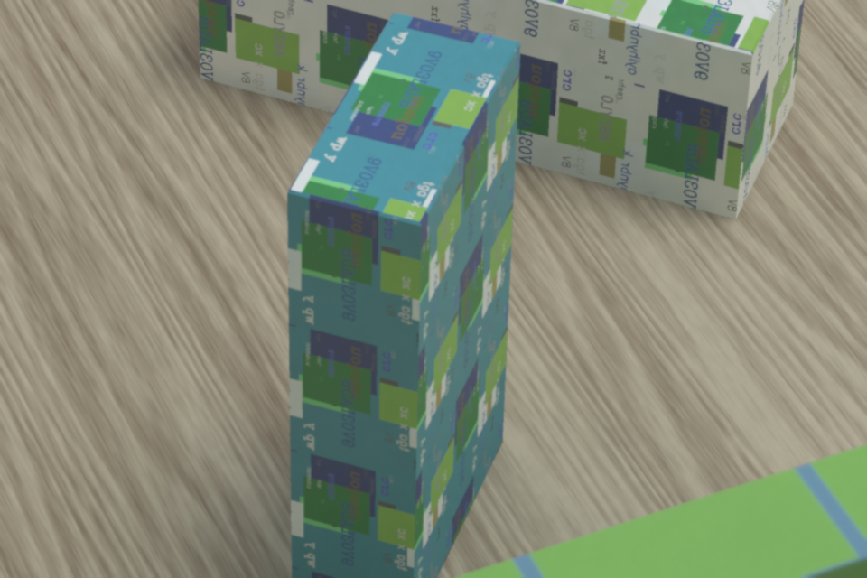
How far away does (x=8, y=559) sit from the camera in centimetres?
111.7

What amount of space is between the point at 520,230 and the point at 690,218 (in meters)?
0.059

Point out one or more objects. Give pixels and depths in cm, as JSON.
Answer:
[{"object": "box", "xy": [401, 302], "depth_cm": 100.8}]

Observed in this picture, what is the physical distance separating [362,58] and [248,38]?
0.044 meters

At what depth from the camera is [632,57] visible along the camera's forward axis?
1.210 m

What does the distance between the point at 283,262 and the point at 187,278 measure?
3.3 cm

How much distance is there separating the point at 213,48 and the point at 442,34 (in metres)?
0.246

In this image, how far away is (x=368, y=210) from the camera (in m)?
0.990

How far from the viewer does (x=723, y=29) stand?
3.934ft

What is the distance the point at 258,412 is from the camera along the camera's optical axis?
1.167 meters

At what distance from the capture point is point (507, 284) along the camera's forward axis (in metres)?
1.107

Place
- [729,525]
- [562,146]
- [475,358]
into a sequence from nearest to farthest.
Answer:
[729,525] < [475,358] < [562,146]

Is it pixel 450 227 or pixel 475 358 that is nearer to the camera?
pixel 450 227

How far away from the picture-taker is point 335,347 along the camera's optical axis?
3.374 ft

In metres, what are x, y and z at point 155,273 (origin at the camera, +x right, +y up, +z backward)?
(-0.094, 0.005, -1.215)

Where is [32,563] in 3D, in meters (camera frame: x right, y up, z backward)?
(-0.125, -0.085, -1.116)

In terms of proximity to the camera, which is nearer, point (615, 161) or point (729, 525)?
point (729, 525)

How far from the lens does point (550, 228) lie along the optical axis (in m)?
1.235
